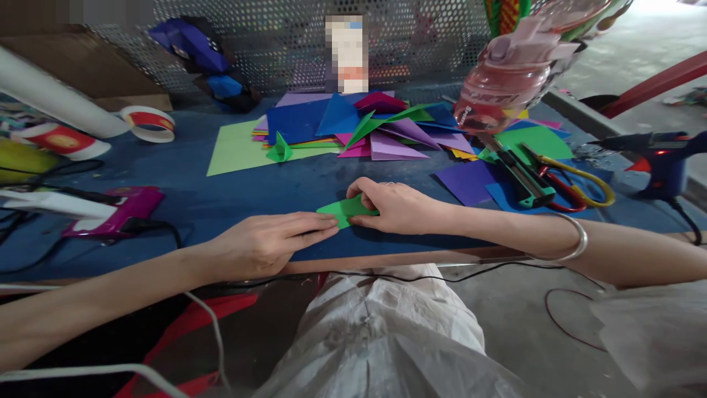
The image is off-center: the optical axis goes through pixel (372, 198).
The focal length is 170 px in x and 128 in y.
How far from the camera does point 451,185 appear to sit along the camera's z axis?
264 millimetres

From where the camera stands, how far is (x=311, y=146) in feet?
1.109

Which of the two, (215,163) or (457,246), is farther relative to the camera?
(215,163)

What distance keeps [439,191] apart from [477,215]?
0.110 metres

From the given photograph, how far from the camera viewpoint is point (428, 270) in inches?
16.75

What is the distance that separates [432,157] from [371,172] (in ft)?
0.374

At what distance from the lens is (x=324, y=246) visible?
217 millimetres

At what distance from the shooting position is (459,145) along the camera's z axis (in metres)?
0.305

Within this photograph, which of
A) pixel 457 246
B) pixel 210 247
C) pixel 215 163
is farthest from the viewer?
pixel 215 163

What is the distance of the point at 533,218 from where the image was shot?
157 millimetres

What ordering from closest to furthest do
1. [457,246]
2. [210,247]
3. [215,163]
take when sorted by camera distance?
[210,247]
[457,246]
[215,163]

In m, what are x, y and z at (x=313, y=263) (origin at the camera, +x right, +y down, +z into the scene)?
(-0.072, 0.105, 0.211)

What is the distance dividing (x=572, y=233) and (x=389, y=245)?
171 mm

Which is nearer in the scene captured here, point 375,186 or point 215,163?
point 375,186

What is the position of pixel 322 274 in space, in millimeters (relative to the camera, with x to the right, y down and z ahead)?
(-164, 327, 567)

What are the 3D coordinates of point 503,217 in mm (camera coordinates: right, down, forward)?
(117, 22, 156)

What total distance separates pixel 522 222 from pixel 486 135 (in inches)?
9.26

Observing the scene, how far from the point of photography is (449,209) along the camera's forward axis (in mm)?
168

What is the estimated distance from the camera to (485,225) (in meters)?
0.156

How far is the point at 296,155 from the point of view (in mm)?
330

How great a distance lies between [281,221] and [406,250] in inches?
6.06

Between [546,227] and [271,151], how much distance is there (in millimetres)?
415
